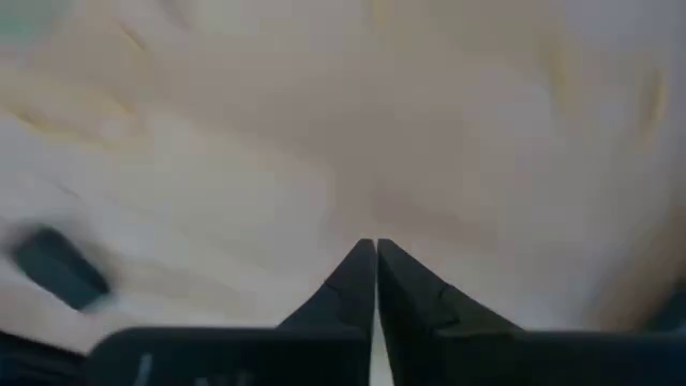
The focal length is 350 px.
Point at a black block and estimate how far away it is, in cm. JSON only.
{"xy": [59, 266], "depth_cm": 20.2}
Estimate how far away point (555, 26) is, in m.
0.160
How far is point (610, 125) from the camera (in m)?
0.175
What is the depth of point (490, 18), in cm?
16.1
